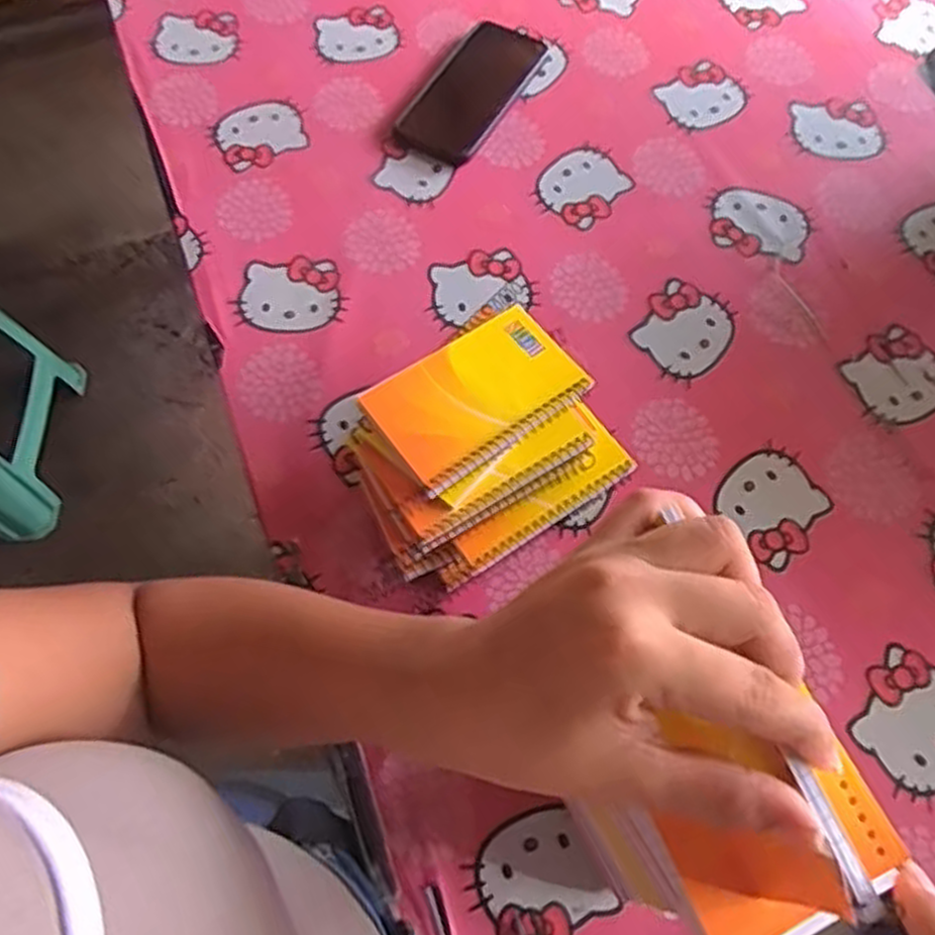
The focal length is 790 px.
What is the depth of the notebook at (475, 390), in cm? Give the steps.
Opposite edges: (392, 452), (554, 340)
True span parallel to the image plane ≈ 12.6 cm
Span in the image = √((554 − 392)² + (452 − 340)²) = 197 px
Distance from the camera = focal length × true span ÷ span in the image = 790 × 12.6 ÷ 197 = 50.5 cm
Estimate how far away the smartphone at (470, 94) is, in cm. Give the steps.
Opposite edges: (516, 29), (421, 154)
True span parallel to the image plane ≈ 14.2 cm
Span in the image = √((516 − 421)² + (154 − 29)²) = 157 px
Distance from the camera = focal length × true span ÷ span in the image = 790 × 14.2 ÷ 157 = 71.5 cm
